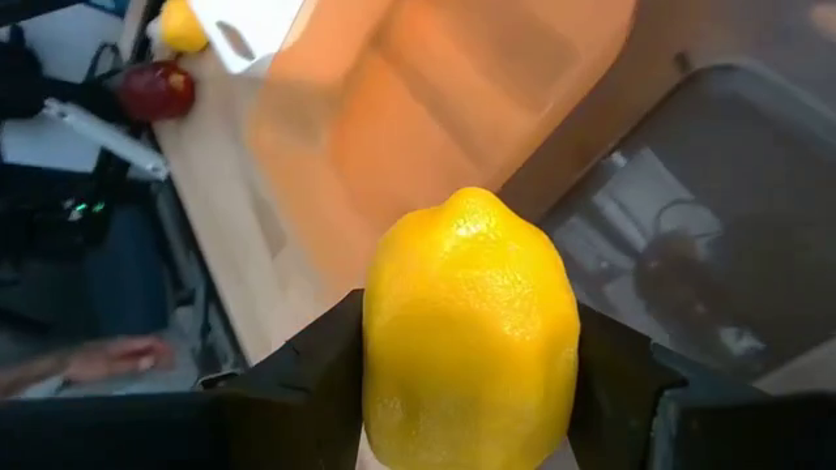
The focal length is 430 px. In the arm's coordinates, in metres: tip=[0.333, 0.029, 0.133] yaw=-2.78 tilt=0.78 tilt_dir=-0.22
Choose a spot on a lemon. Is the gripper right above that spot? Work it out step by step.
Lemon: pixel (472, 325)
Going straight down, the gripper lands at: (619, 281)
Offset right in the image: about 0.019 m (as if seen from straight overhead; perspective puts the point's pixel left of the landing spot)
Offset up in the image: about 0.001 m
Image right, in the arm's axes = (cos(yaw), sin(yaw)) = (cos(-2.78), sin(-2.78)) = (-0.935, -0.354)
Image up, in the arm's axes = (-sin(yaw), cos(yaw)) = (0.354, -0.935)
Move = offset right * image right + offset up * image up = 0.019 * (-0.935, -0.354) + 0.001 * (0.354, -0.935) = (-0.017, -0.008) m
Target = tip + move = (0.333, 0.029) + (-0.017, -0.008) = (0.316, 0.021) m
Distance to move = sqrt((-0.017)^2 + (-0.008)^2) = 0.019 m
Lined up (within 0.02 m)? 0.019 < 0.02, so yes
